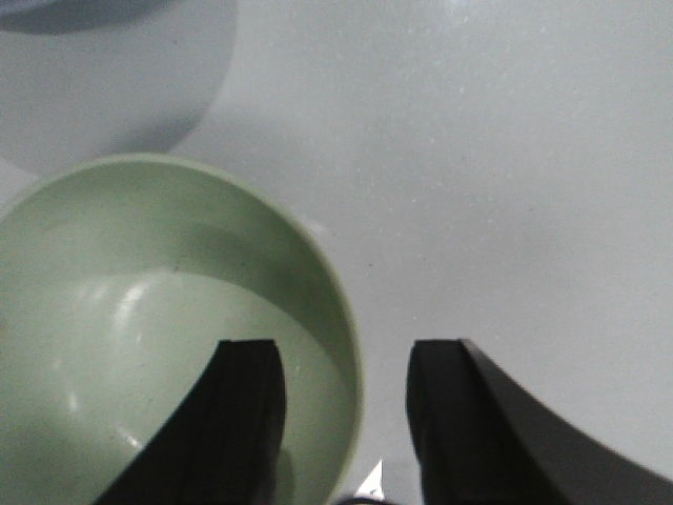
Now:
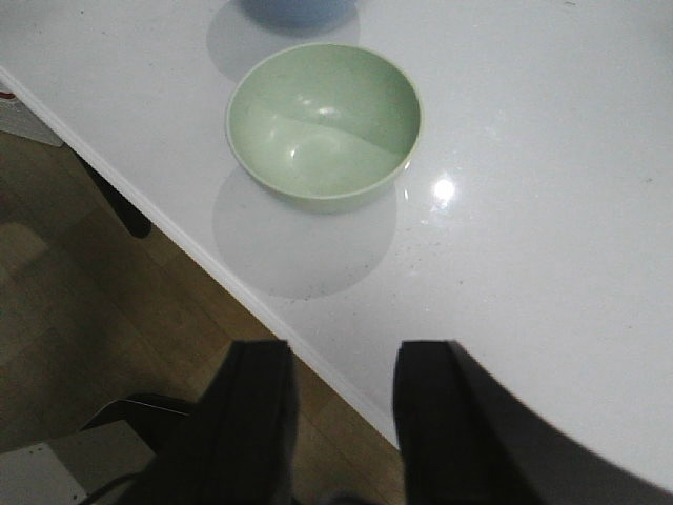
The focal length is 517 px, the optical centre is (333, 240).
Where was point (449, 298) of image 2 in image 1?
out of view
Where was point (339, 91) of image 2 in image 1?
[189, 222]
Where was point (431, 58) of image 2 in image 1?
[386, 60]
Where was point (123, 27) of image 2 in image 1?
out of view
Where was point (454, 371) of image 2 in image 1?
on the gripper
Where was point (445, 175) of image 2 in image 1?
hidden
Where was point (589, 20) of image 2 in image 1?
out of view
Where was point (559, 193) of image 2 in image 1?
[664, 378]
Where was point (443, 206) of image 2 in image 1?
hidden
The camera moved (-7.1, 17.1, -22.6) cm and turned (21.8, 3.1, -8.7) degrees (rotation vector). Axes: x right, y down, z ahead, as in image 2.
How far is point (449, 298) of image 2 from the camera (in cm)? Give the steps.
In image 1: out of view, so can't triangulate
Depth by eye ≈ 35.3 cm
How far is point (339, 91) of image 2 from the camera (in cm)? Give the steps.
In image 1: (189, 222)
Lens distortion: small
Without the rotation = (189, 222) rotated by (-21.8, -3.1, 8.7) degrees = (138, 401)
Shift in y = 401 - 91 = 310 px
Pixels from centre = 401 - 240 = 161 px
Depth = (focal length * move down - pixels from centre * move ahead) / shift = (517 * 17.1 - 161 * (-22.6)) / 310 = (8840.7 - (-3638.6)) / 310 = 12479.3 / 310 = 40.3 cm
